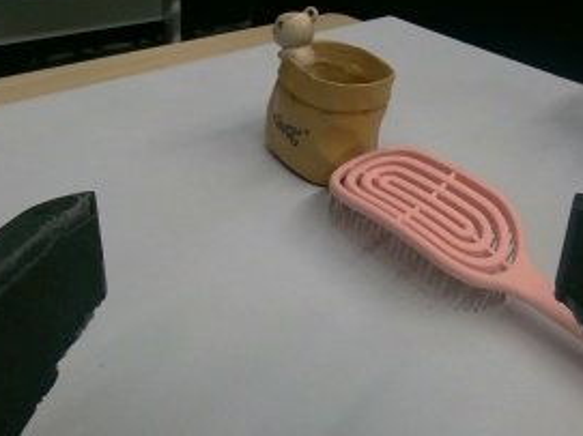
Before I do anything, I need to know how wide the tan soft pouch is. In meters, please. Round it. Use a full sentence.
The real-world width of the tan soft pouch is close to 0.07 m.

